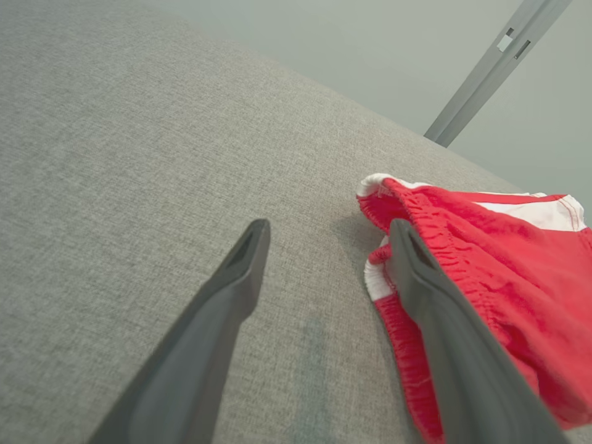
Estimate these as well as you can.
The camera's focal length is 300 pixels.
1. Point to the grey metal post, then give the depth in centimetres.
(x=493, y=68), 53.4 cm
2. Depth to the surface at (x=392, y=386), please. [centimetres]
about 13.3 cm
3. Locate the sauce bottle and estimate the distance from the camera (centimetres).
not visible
